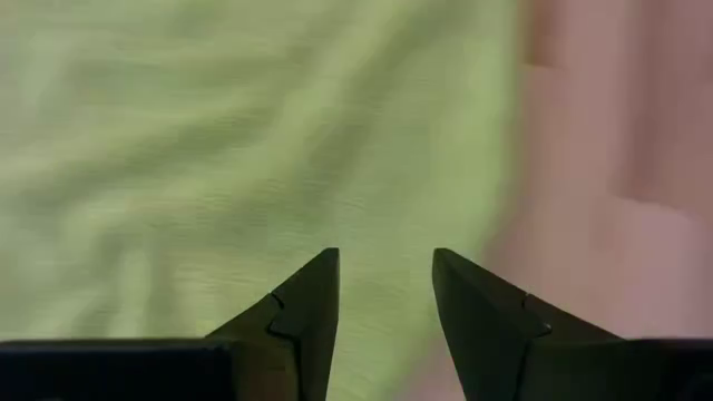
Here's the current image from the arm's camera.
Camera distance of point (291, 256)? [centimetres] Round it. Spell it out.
Fifteen centimetres
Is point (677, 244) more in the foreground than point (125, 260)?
No
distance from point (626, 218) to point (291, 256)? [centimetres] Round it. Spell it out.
Sixteen centimetres
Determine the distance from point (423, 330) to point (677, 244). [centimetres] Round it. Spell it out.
Fourteen centimetres
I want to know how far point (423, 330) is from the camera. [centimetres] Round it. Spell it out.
Sixteen centimetres
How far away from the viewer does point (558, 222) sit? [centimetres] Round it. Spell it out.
Seventeen centimetres
